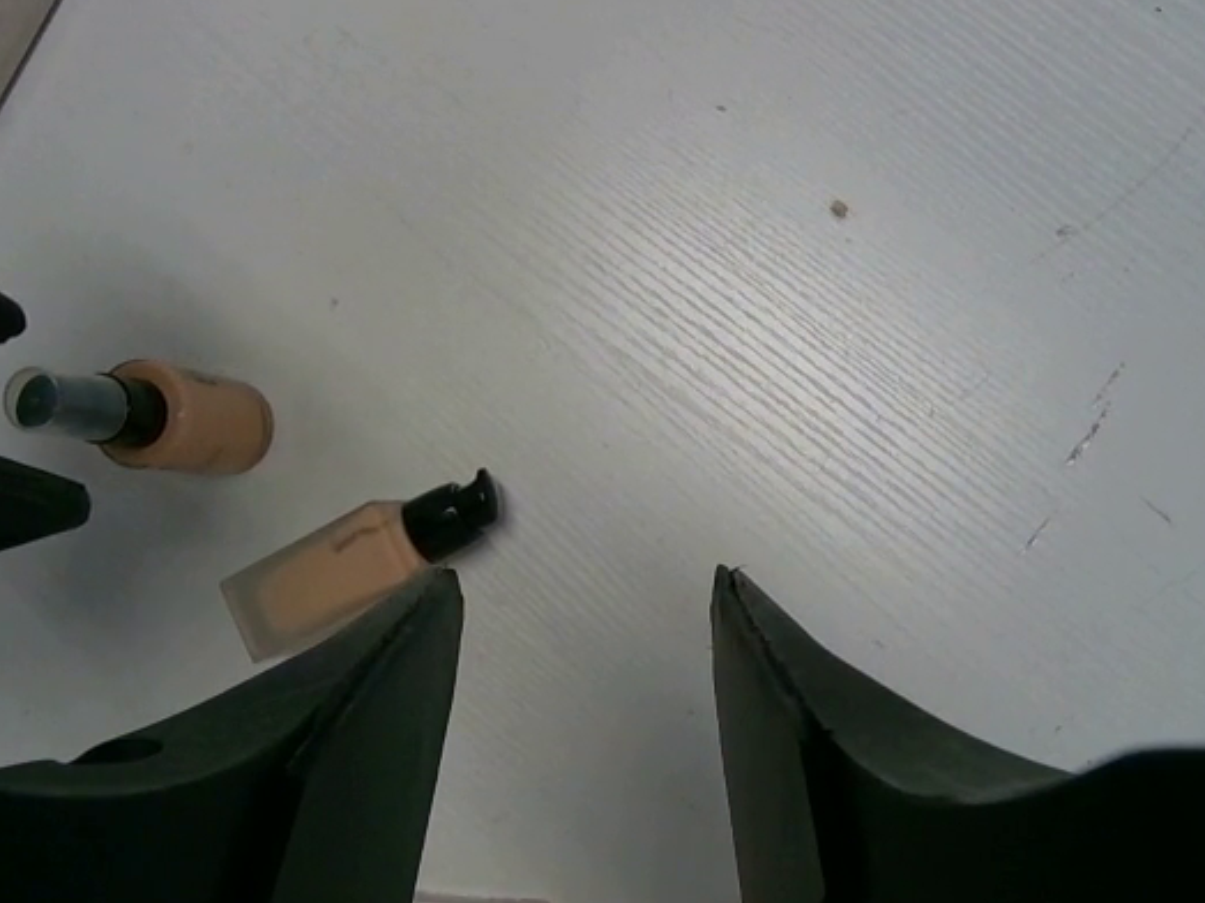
- the foundation bottle at (157, 415) breadth: 3.6cm
- depth at the foundation bottle at (157, 415): 28.9cm
